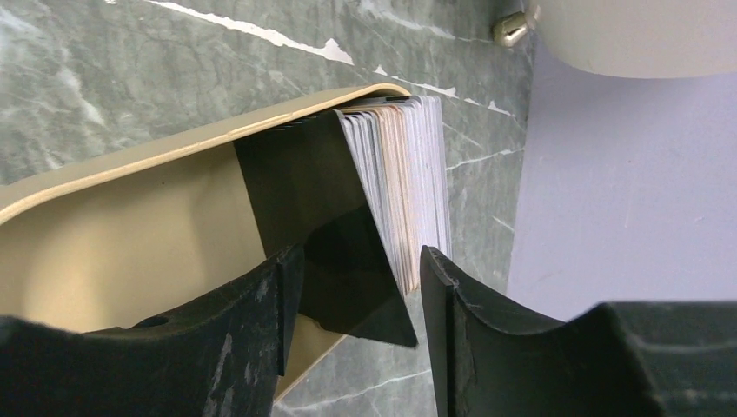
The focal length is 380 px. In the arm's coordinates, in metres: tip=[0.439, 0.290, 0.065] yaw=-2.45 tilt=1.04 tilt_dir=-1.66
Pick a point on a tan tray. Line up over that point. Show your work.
Tan tray: at (129, 232)
Spot straight below the gripper: (360, 254)
Error right in the image ≈ -0.064 m
Error up in the image ≈ 0.014 m
Image right, in the arm's axes = (cos(yaw), sin(yaw)) = (cos(-2.45), sin(-2.45)) = (-0.770, -0.638)
Image up, in the arm's axes = (-sin(yaw), cos(yaw)) = (0.638, -0.770)
Move = error right × image right + error up × image up = -0.064 × (-0.770, -0.638) + 0.014 × (0.638, -0.770) = (0.058, 0.030) m
New position = tip + move = (0.439, 0.290) + (0.058, 0.030) = (0.497, 0.320) m
Length of the move = √(0.058² + 0.030²) = 0.065 m
Lined up to begin with (within 0.02 m)? 0.065 ≥ 0.02, so no
